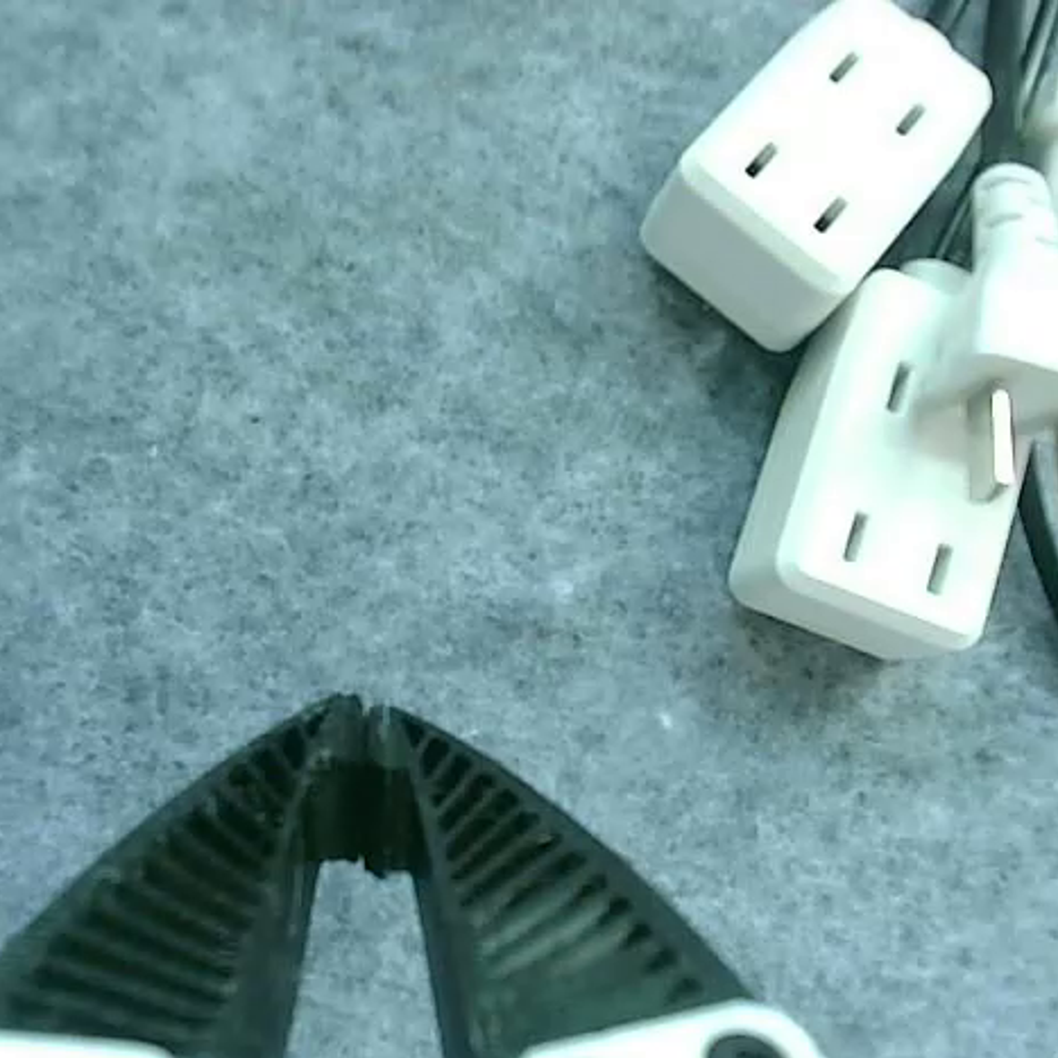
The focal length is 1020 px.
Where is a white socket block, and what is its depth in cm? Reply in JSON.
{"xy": [868, 544], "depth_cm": 12.9}
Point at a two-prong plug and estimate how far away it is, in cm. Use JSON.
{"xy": [1029, 361], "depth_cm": 12.1}
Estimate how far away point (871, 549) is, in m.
0.129
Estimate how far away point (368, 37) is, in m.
0.156
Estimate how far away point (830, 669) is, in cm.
14.5
